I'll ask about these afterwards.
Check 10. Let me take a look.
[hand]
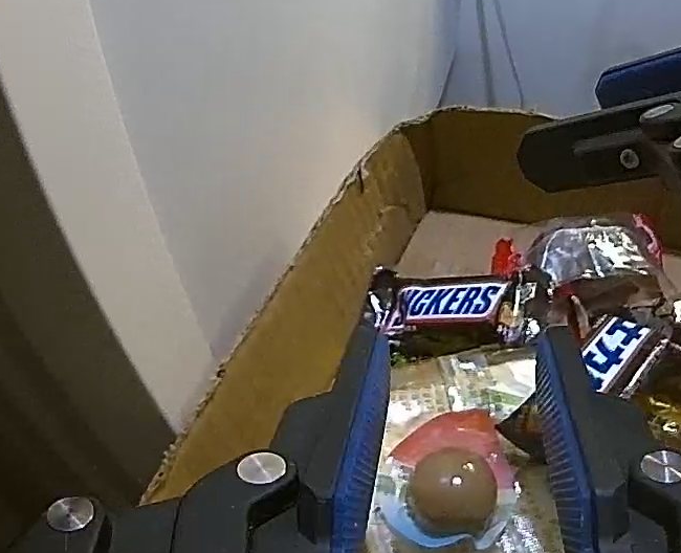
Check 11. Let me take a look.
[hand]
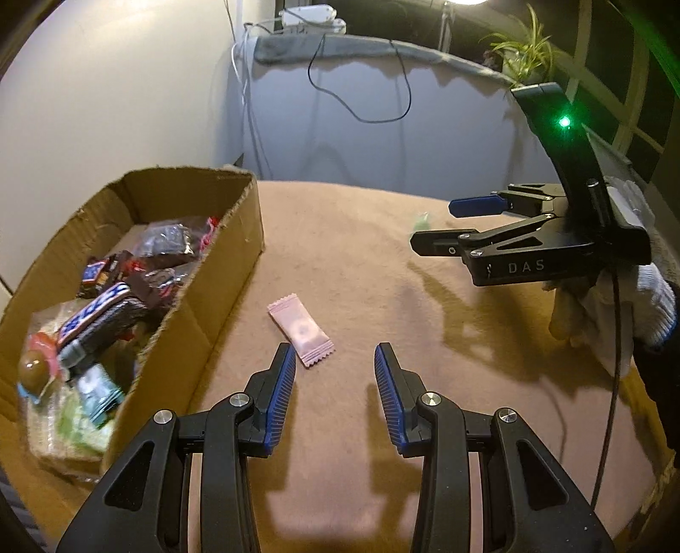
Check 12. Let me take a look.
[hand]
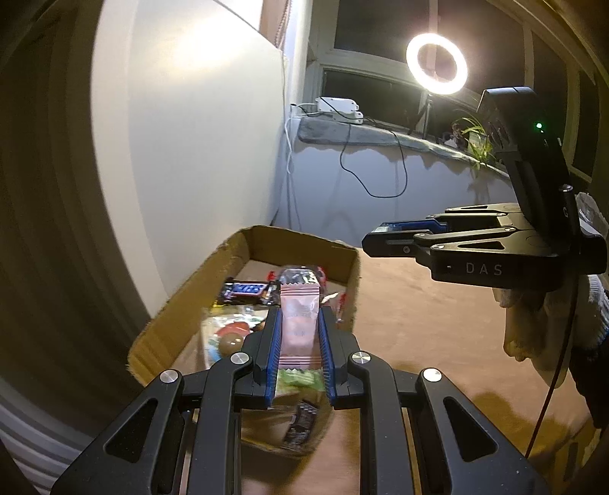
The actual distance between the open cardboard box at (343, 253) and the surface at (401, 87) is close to 142.4 cm.
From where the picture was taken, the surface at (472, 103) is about 100.8 cm away.
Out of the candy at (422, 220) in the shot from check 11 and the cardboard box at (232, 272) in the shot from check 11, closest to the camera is the cardboard box.
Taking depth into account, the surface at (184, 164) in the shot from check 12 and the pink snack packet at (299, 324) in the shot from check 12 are 21.2 cm apart.
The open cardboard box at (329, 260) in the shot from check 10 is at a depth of 25.5 cm.
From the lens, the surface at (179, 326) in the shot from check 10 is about 19.7 cm away.
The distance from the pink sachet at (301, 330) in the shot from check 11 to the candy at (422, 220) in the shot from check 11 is 14.9 cm.
